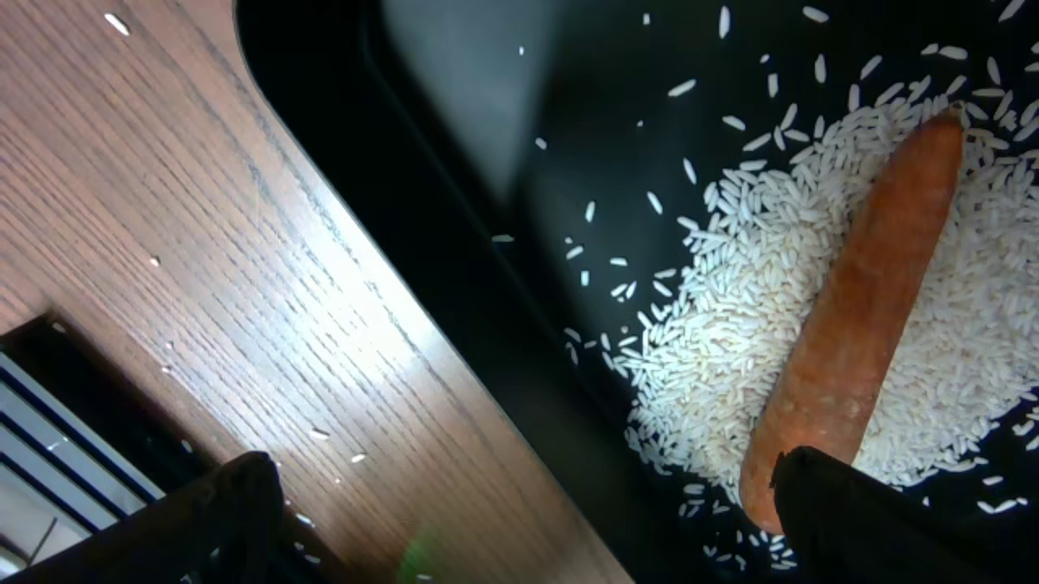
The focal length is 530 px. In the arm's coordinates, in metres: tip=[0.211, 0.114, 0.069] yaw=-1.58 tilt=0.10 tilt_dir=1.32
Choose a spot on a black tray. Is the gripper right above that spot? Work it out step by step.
Black tray: pixel (401, 86)
Going straight down, the gripper lands at: (546, 293)
Error right in the image: about -0.042 m
Error up in the image: about 0.061 m
Image right, in the arm's axes = (cos(yaw), sin(yaw)) = (cos(-1.58), sin(-1.58)) = (-0.009, -1.000)
Image up, in the arm's axes = (-sin(yaw), cos(yaw)) = (1.000, -0.009)
Move = error right * image right + error up * image up = -0.042 * (-0.009, -1.000) + 0.061 * (1.000, -0.009) = (0.061, 0.041) m
Goal = tip + move = (0.211, 0.114) + (0.061, 0.041) = (0.272, 0.155) m
Length of the move = sqrt(0.061^2 + 0.041^2) = 0.073 m
Lined up (within 0.02 m)? 0.073 >= 0.02, so no
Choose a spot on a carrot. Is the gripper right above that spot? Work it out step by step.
Carrot: pixel (832, 378)
Going straight down, the gripper lands at: (546, 293)
Error right in the image: about 0.081 m
Error up in the image: about -0.011 m
Image right, in the arm's axes = (cos(yaw), sin(yaw)) = (cos(-1.58), sin(-1.58)) = (-0.009, -1.000)
Image up, in the arm's axes = (-sin(yaw), cos(yaw)) = (1.000, -0.009)
Move = error right * image right + error up * image up = 0.081 * (-0.009, -1.000) + (-0.011) * (1.000, -0.009) = (-0.012, -0.081) m
Goal = tip + move = (0.211, 0.114) + (-0.012, -0.081) = (0.199, 0.033) m
Length of the move = sqrt((-0.012)^2 + (-0.081)^2) = 0.082 m
Lined up (within 0.02 m)? 0.082 >= 0.02, so no
